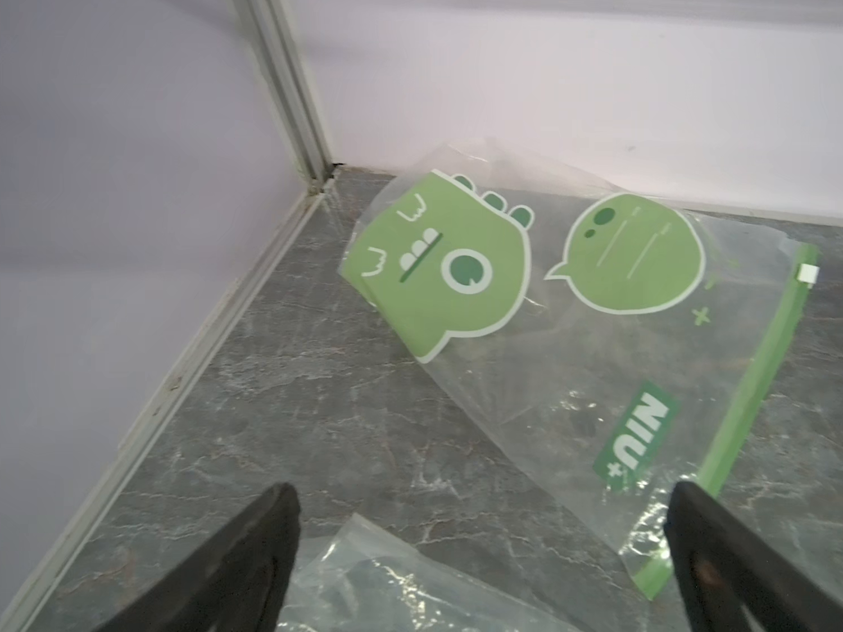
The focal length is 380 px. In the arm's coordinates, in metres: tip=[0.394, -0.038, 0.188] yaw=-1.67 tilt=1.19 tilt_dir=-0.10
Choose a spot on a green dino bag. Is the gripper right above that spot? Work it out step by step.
Green dino bag: pixel (513, 285)
Spot straight below the gripper: (476, 587)
Offset right in the picture ≈ 0.034 m
Offset up in the picture ≈ 0.186 m
Picture right, in the arm's axes = (cos(yaw), sin(yaw)) = (cos(-1.67), sin(-1.67)) = (-0.099, -0.995)
Picture up, in the arm's axes = (-sin(yaw), cos(yaw)) = (0.995, -0.099)
Move = offset right × picture right + offset up × picture up = 0.034 × (-0.099, -0.995) + 0.186 × (0.995, -0.099) = (0.182, -0.052) m
Goal = tip + move = (0.394, -0.038) + (0.182, -0.052) = (0.576, -0.090) m
Length of the move = √(0.182² + (-0.052)²) = 0.189 m
Lined up (within 0.02 m)? 0.189 ≥ 0.02, so no
